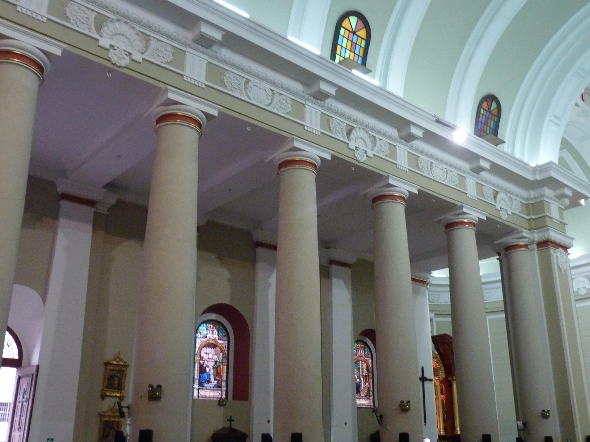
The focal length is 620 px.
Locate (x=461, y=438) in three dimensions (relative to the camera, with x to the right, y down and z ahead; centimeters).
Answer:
(345, 453, 1272)

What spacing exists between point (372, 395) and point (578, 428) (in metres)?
5.50

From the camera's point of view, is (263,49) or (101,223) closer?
(263,49)

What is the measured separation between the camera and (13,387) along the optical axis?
12.1m

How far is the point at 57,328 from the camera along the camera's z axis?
11.7 meters

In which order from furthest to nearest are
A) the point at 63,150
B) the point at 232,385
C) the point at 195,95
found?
the point at 232,385
the point at 63,150
the point at 195,95

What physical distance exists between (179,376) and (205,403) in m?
5.80

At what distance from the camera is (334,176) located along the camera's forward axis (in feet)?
39.8

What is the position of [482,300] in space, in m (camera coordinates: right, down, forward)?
(4.00, 1.70, 13.05)

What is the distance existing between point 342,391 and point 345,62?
815 centimetres

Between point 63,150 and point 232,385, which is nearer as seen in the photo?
point 63,150

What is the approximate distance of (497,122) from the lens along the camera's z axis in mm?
15113

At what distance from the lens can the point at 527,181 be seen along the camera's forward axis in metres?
15.1

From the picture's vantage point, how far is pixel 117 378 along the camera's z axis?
12.4 meters

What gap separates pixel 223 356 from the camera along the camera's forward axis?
47.6 ft

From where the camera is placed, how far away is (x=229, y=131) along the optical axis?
10.6 meters

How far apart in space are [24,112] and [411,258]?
40.6 feet

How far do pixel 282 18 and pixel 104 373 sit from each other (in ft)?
24.9

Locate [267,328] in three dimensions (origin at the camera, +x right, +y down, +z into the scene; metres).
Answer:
(-0.65, 2.53, 14.56)

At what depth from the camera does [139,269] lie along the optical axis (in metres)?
13.3

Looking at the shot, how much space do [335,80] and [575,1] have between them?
7325 mm

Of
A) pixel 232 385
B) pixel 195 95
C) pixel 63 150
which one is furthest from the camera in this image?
pixel 232 385

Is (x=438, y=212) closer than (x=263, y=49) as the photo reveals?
No
